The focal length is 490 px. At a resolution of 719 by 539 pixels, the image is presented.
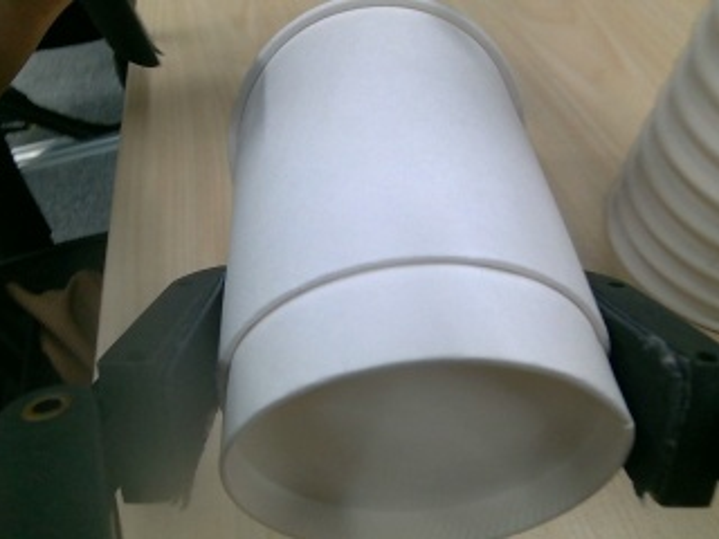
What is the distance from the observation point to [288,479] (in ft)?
0.256

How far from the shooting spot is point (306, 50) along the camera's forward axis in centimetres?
9.2

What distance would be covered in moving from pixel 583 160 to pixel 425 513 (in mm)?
178

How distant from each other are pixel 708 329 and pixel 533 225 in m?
0.130

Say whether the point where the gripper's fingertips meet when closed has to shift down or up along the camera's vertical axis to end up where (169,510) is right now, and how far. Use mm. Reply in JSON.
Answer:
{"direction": "down", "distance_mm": 68}

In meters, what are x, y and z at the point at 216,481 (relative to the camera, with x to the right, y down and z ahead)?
(-0.045, 0.067, 0.152)

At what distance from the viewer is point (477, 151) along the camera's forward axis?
0.078 m

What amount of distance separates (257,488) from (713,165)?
0.459ft

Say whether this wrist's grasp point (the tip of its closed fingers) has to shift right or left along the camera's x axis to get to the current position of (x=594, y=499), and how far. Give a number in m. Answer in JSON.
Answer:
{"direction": "right", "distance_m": 0.060}

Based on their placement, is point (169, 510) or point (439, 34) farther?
point (169, 510)

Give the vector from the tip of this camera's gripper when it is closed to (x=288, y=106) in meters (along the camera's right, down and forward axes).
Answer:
(-0.019, -0.035, -0.027)

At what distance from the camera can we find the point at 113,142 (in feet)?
4.113

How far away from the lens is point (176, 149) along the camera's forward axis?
0.237 m

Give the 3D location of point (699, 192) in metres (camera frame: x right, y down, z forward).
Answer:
(0.095, -0.022, 0.138)

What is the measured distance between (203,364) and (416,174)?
0.043 metres

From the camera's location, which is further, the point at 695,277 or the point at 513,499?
the point at 695,277

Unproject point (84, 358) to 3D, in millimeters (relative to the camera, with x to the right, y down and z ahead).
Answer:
(-158, 51, 276)

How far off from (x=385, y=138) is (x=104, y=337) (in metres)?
0.154

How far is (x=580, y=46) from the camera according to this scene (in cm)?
25.9

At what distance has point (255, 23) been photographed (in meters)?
0.302

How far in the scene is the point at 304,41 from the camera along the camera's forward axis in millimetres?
94

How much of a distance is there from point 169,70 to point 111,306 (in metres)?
0.157

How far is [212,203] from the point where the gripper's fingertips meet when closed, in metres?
0.129

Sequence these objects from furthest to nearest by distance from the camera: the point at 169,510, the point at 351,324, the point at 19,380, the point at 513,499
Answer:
the point at 19,380
the point at 169,510
the point at 513,499
the point at 351,324

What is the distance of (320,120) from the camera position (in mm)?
80

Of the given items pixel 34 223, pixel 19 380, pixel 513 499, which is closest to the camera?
pixel 513 499

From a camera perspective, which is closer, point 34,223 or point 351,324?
point 351,324
